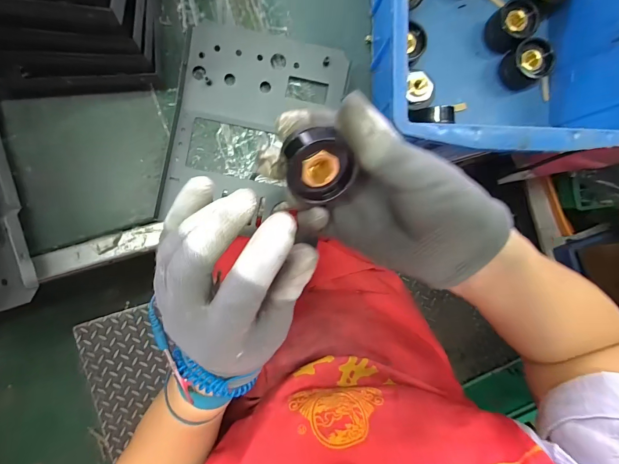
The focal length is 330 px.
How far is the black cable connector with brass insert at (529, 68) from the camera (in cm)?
31.2
